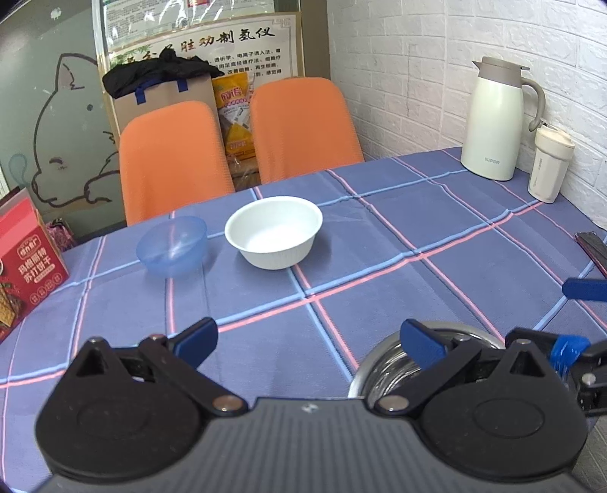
Checking: how far is the surface at (260, 109) from my camera right now? (in mm) Roughly is fine.
821 mm
Checking: how far is the surface at (367, 334) from my camera right now? (in mm) Roughly is fine.
255 mm
Checking: how far is the surface at (466, 86) from my camera right now? (in mm) Roughly is fine.
569 mm
Checking: how far is the surface at (217, 182) from my camera right now? (in mm) Roughly is fine.
812 mm
Checking: how far is the surface at (323, 14) from my camera right now? (in mm) Roughly is fine.
999 mm
